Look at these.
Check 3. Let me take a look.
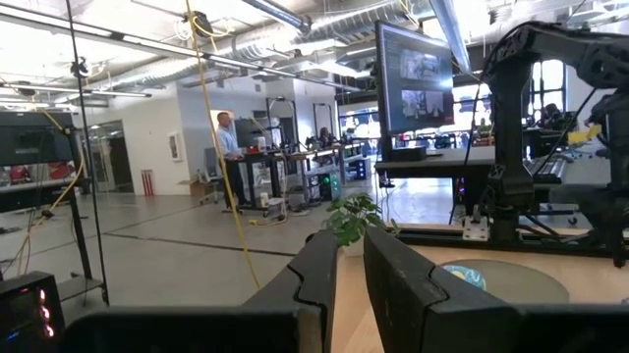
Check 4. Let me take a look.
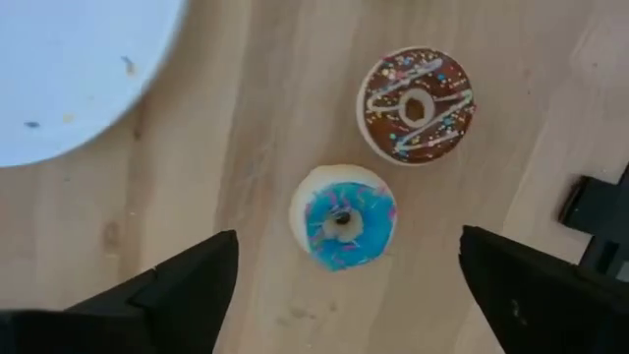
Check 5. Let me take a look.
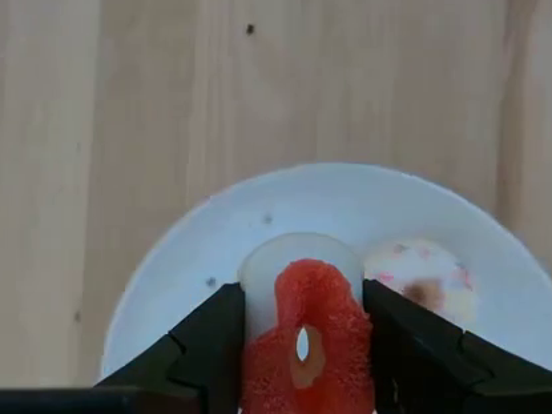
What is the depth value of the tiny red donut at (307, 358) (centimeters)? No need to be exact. about 9 centimetres
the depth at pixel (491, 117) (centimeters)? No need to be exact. about 20 centimetres
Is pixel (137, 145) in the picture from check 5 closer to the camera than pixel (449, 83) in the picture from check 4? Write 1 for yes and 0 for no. 0
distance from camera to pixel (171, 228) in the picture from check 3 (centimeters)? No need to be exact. about 422 centimetres
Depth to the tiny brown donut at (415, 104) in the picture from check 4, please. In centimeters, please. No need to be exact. about 13 centimetres
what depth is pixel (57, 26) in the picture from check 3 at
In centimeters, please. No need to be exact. about 365 centimetres
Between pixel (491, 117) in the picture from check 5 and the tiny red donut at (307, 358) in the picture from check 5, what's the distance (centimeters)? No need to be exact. about 16 centimetres
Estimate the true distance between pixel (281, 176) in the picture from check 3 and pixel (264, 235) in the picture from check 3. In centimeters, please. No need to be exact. about 140 centimetres
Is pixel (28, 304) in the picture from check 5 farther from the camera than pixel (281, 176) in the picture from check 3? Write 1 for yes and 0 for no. 0
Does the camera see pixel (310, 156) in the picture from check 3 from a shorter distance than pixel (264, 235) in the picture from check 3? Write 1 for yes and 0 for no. 0
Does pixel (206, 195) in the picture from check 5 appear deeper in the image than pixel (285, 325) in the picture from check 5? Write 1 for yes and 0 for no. 1
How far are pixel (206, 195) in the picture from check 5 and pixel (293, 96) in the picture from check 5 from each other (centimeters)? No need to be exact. about 6 centimetres
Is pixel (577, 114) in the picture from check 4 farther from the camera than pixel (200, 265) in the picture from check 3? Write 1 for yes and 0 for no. 0
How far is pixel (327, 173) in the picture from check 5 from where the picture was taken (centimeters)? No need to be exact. about 19 centimetres
